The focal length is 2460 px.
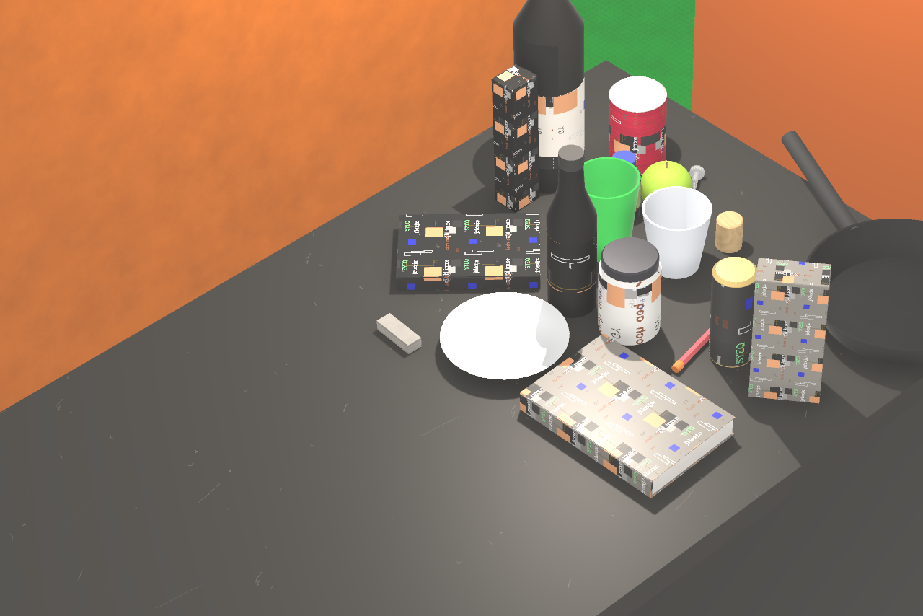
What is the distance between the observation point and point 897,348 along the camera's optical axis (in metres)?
2.855

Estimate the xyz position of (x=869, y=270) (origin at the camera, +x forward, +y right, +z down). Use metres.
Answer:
(3.021, 0.501, -0.046)

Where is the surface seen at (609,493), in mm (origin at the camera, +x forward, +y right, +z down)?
(2761, 166, 208)

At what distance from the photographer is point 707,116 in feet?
11.736

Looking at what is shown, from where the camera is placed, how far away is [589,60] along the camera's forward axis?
4.724 metres

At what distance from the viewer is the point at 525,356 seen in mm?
2928

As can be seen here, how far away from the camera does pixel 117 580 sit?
2.689m

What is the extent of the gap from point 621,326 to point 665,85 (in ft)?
5.932

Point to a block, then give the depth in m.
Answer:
(399, 333), 2.951 m

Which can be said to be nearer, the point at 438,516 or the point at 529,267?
the point at 438,516

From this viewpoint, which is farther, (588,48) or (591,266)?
(588,48)

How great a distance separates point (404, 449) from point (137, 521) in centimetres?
31.5

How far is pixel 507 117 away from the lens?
3.041 m

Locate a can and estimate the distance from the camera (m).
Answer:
(732, 311), 2.843 m

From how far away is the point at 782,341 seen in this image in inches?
110.31

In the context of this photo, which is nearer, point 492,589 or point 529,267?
point 492,589

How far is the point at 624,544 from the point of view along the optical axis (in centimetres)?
270.2

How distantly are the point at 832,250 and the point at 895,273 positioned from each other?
0.271 feet

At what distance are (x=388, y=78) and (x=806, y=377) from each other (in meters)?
0.788
